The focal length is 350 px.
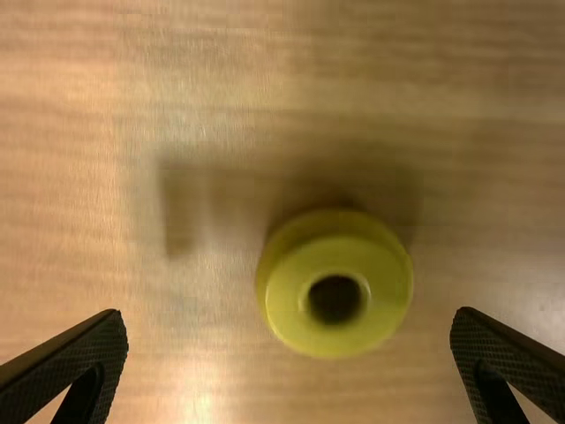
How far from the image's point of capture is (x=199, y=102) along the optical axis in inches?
3.88

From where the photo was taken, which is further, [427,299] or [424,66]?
[427,299]

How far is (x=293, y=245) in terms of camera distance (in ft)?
0.316

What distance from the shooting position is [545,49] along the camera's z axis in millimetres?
96

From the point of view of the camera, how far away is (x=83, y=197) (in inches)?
4.25

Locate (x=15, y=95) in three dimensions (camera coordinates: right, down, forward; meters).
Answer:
(-0.076, -0.032, 0.096)

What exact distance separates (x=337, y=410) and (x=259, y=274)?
0.082m

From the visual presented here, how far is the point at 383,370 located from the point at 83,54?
14.9 cm

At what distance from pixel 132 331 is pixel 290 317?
64mm

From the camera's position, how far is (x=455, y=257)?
120mm

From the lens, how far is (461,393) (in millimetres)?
144

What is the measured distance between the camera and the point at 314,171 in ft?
0.351

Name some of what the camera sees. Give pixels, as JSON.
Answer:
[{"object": "yellow ring", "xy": [293, 305]}]

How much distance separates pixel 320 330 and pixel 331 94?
70mm

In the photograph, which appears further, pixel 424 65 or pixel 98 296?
pixel 98 296

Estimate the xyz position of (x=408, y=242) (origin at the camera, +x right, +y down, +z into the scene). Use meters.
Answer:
(0.042, 0.011, 0.117)

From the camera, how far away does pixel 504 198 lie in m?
0.112

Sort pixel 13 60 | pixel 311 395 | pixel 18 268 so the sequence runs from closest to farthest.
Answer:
pixel 13 60 < pixel 18 268 < pixel 311 395
